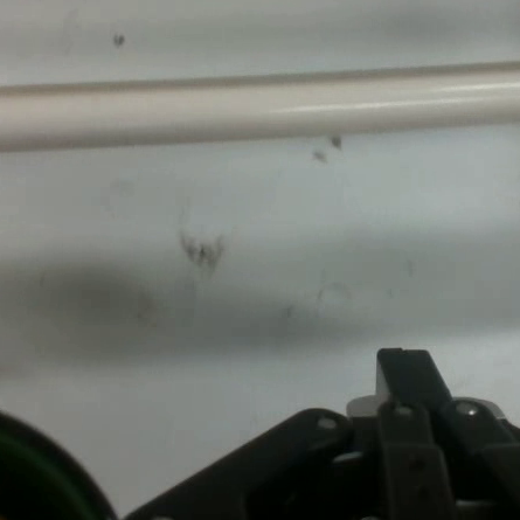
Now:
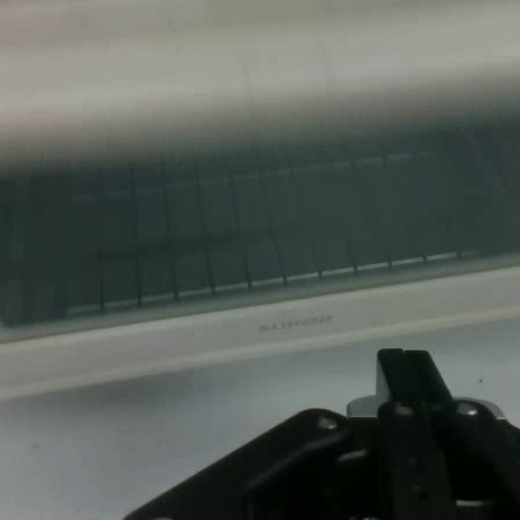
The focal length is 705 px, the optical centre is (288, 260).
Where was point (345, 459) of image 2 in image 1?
moved
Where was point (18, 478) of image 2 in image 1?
out of view
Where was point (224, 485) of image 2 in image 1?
on the gripper
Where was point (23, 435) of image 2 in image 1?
out of view
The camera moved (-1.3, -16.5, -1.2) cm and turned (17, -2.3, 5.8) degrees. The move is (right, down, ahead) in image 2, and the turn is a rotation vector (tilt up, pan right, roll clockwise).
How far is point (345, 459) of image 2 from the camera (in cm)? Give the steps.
In image 1: it moved, so can't triangulate
Estimated depth ≈ 13.0 cm
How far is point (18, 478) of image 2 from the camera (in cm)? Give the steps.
In image 1: out of view, so can't triangulate
Estimated depth ≈ 42.4 cm
